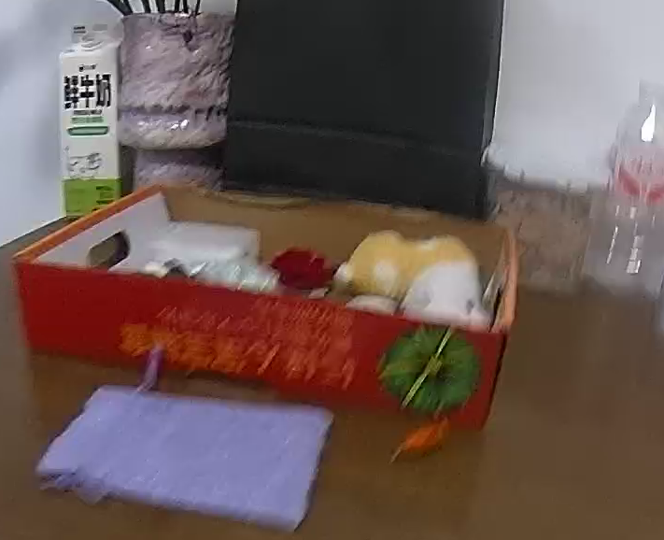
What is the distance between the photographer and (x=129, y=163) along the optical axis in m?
0.791

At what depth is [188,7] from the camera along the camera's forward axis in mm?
664

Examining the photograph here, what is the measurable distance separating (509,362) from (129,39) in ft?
1.638

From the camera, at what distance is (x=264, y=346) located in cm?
41.6

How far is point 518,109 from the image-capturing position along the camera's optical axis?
2.299 feet

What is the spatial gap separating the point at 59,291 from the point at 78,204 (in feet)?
1.239

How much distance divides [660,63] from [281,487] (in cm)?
57.0

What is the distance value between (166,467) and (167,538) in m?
0.050

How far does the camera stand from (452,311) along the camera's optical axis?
1.597 feet

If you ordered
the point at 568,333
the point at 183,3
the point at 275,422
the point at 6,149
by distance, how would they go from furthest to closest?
the point at 6,149
the point at 183,3
the point at 568,333
the point at 275,422

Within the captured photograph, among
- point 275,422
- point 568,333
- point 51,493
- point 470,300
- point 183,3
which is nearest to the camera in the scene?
point 51,493

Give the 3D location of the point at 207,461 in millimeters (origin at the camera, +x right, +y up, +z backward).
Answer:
(-65, -98, -349)

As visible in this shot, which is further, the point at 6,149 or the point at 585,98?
the point at 6,149

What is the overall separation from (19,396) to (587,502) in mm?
349

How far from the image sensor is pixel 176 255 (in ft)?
1.880

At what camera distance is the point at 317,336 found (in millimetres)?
404

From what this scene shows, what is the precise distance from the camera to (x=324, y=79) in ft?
2.121

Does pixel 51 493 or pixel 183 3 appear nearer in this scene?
pixel 51 493

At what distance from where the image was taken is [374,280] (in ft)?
1.816

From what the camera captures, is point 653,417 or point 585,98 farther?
point 585,98

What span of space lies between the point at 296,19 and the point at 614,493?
1.635ft

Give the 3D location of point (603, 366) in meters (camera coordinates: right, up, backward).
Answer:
(0.210, -0.067, -0.506)

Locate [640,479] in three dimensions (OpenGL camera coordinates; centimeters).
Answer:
(18.4, -11.5, -36.9)
